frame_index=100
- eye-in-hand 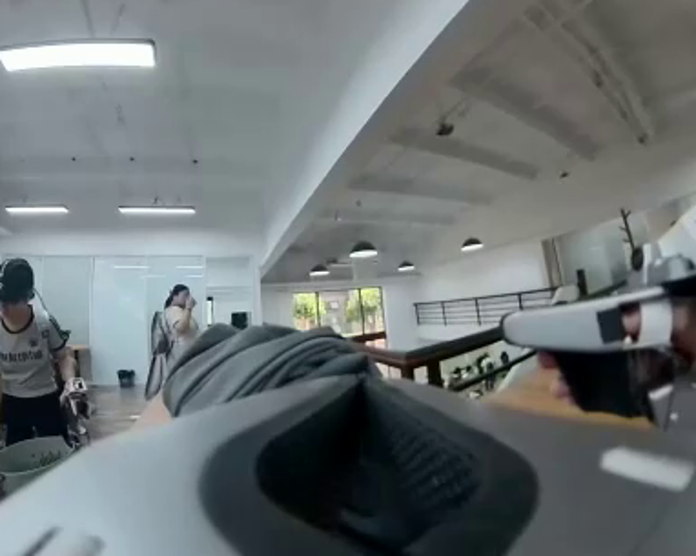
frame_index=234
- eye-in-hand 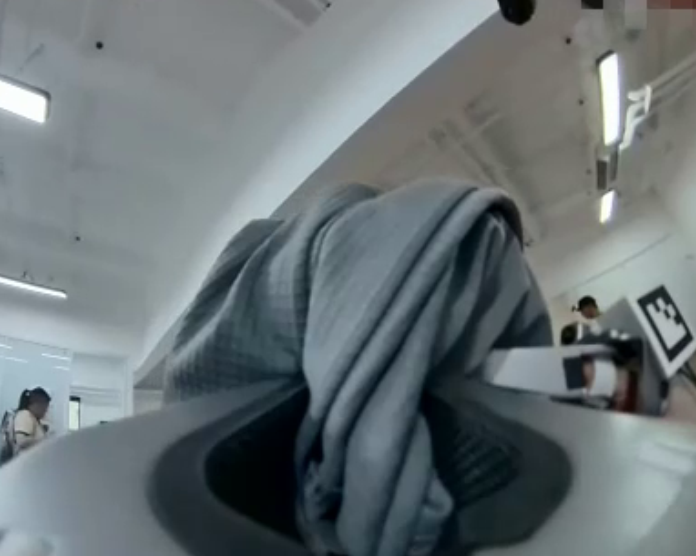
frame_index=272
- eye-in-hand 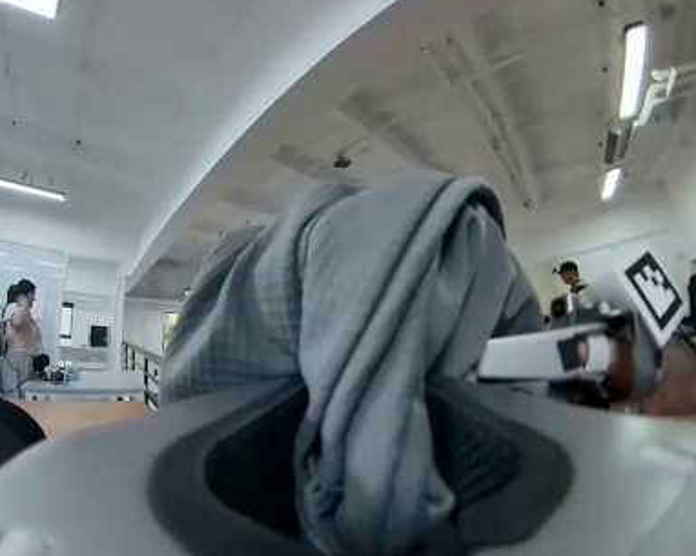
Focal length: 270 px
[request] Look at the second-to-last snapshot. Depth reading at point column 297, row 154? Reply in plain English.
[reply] Measured from the camera, point column 297, row 154 is 1.08 metres away.
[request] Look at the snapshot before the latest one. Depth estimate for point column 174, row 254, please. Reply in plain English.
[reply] Along the camera's viewing axis, point column 174, row 254 is 3.58 metres out.
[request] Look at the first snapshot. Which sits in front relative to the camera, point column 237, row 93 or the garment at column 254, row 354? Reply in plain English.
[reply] Between point column 237, row 93 and the garment at column 254, row 354, the one more in the foreground is the garment at column 254, row 354.
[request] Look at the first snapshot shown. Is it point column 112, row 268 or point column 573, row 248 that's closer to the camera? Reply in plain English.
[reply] In the depth comparison of point column 112, row 268 and point column 573, row 248, the closer one is point column 112, row 268.
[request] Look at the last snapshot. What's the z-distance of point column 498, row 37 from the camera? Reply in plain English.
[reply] The distance between the camera and point column 498, row 37 comes out to 1.61 metres.
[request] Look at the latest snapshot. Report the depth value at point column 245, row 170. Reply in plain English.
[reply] Point column 245, row 170 lies at roughly 1.43 metres from the camera.
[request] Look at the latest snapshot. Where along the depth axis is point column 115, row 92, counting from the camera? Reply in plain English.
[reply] The distance from the camera to point column 115, row 92 is 2.00 metres.
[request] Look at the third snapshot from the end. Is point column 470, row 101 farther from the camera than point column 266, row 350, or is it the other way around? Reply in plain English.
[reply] Between point column 470, row 101 and point column 266, row 350, the more distant from the lens is point column 470, row 101.
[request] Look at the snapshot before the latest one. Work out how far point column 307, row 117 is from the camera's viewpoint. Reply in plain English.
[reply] The depth of point column 307, row 117 is 1.13 metres.
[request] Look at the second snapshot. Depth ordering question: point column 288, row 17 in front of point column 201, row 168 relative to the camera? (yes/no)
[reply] Yes.
